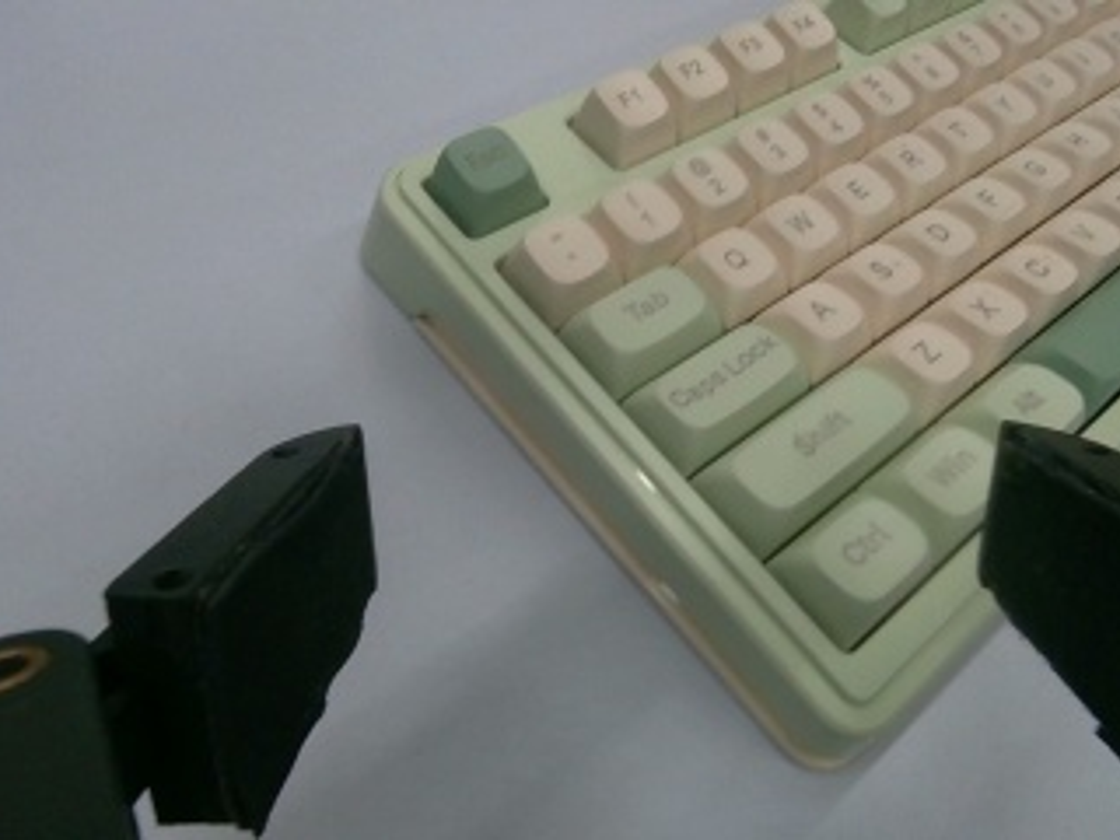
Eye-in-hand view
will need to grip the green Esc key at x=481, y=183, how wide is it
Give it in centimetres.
2.0 centimetres
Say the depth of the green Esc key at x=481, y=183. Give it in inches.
Roughly 5.9 inches.
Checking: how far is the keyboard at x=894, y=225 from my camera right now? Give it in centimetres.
16.8 centimetres.
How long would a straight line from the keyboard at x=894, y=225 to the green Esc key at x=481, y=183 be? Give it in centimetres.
Straight line: 9.1 centimetres.
